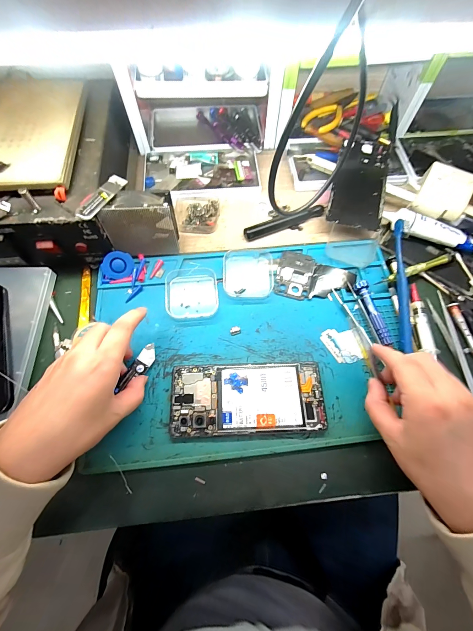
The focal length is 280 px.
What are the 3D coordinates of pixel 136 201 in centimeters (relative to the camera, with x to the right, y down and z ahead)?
(-10.8, -12.3, 30.0)

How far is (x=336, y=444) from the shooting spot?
0.287 m

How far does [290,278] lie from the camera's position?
0.361m

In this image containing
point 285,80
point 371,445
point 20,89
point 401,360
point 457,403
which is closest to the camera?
point 457,403

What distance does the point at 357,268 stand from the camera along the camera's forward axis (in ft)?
1.211

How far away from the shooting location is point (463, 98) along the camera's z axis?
530mm

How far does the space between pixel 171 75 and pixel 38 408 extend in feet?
1.438

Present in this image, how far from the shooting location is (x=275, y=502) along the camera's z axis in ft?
0.885

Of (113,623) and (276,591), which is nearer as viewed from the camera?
(113,623)

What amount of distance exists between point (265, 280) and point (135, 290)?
0.165m

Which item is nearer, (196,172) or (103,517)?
(103,517)

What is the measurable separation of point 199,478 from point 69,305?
25.4 cm

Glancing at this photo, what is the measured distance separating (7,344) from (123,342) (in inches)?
5.64

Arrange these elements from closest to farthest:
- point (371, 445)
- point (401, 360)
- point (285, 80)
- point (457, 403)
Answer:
point (457, 403) → point (401, 360) → point (371, 445) → point (285, 80)

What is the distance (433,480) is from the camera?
0.697ft

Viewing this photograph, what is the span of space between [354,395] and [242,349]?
13.3 cm

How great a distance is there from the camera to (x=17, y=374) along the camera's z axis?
290 mm

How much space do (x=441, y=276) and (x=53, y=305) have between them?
0.500 metres

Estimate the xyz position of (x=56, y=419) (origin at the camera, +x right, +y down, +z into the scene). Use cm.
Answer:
(-13.1, 7.5, 20.3)

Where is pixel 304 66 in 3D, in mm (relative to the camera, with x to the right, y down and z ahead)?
(89, -326, 364)

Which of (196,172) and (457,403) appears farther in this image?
(196,172)

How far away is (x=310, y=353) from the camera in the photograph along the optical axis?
0.326 meters

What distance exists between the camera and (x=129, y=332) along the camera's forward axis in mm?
265
